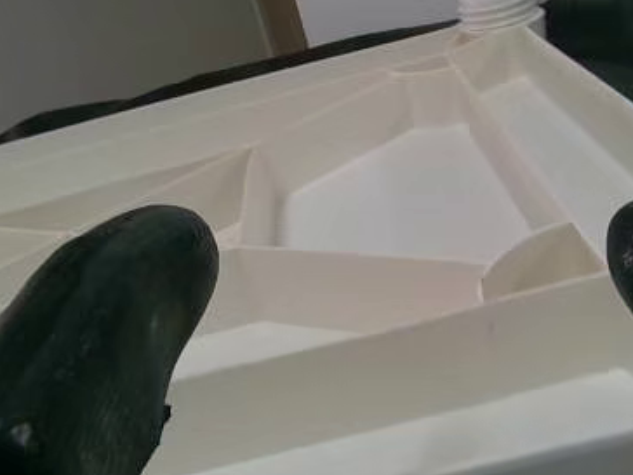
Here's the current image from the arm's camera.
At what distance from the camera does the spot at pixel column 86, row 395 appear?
6.9 cm
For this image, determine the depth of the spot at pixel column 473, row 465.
14.5 cm
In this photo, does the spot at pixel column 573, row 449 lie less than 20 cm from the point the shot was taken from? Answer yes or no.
Yes
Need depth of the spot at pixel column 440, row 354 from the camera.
16.2 cm
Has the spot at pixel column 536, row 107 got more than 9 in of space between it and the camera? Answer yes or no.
Yes
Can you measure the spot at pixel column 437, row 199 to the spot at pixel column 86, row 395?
23.3 cm
